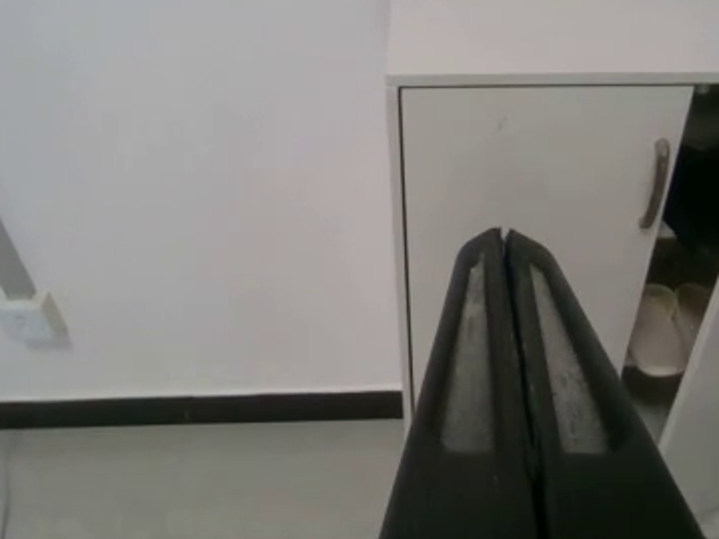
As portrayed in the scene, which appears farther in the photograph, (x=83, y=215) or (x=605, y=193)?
(x=83, y=215)

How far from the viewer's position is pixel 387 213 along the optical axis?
85.6cm

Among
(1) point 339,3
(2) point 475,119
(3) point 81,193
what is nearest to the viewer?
(2) point 475,119

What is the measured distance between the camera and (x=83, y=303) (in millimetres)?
998

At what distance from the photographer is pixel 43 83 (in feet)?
2.604

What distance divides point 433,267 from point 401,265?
0.094ft

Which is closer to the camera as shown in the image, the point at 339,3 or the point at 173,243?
the point at 339,3

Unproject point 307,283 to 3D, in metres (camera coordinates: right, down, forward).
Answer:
(-0.070, 0.020, 0.953)

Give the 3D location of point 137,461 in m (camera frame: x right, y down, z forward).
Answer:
(-0.352, 0.309, 1.107)

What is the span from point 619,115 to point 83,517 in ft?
3.191

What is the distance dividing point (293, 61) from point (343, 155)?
125 millimetres

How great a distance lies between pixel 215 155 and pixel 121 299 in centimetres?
29.2

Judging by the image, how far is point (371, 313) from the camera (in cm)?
98.7

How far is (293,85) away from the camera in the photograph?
2.521ft

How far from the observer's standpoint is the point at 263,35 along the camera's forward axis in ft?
2.417

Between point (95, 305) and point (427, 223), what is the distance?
63.0cm

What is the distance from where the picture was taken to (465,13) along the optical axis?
575mm

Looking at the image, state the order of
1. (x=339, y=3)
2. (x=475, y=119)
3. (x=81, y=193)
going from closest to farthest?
(x=475, y=119)
(x=339, y=3)
(x=81, y=193)

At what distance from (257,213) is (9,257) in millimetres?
344

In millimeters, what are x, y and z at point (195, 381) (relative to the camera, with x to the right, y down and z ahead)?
(-257, 179, 1090)

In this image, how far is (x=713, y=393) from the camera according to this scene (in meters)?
0.613

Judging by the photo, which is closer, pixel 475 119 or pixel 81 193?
pixel 475 119

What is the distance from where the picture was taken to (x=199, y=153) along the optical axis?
832mm
